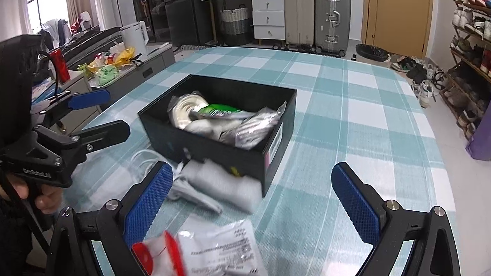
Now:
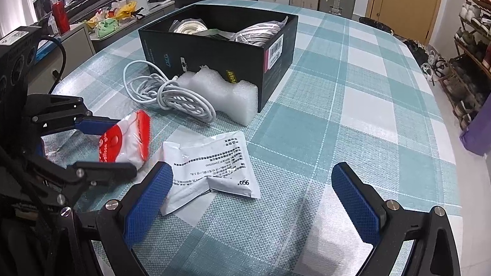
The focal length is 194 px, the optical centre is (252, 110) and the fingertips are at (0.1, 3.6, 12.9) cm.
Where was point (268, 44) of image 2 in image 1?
[268, 142]
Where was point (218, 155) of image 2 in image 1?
[229, 245]
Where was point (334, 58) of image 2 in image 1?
[334, 118]
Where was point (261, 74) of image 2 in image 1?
[263, 174]
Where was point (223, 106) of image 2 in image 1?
[230, 199]
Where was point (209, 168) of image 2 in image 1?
[222, 257]
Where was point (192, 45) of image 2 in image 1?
[194, 141]
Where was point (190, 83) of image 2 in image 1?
[196, 178]
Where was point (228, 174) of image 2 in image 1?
[240, 263]
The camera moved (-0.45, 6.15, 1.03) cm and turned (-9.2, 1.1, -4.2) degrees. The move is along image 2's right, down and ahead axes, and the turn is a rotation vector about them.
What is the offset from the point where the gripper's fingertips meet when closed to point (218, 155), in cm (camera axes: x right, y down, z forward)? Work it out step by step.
In image 1: (229, 245)
Lens distortion: too large to triangulate
Depth ≈ 15.4 cm
Right of the camera ≈ -2.8 cm
Down from the camera ≈ 3.7 cm
From the fingertips = (right, down, depth) - fingertips = (-2.8, 3.7, 15.4) - (0.1, 3.6, 12.9) = (-2.9, 0.1, 2.5) cm
Between the fingers? no
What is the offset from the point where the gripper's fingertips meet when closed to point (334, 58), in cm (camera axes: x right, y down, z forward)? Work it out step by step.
In image 1: (334, 118)
Lens distortion: too large to triangulate
Depth ≈ 29.2 cm
Right of the camera ≈ 13.4 cm
Down from the camera ≈ -8.5 cm
From the fingertips = (right, down, depth) - fingertips = (13.4, -8.5, 29.2) - (0.1, 3.6, 12.9) = (13.3, -12.1, 16.3) cm
Between the fingers? no
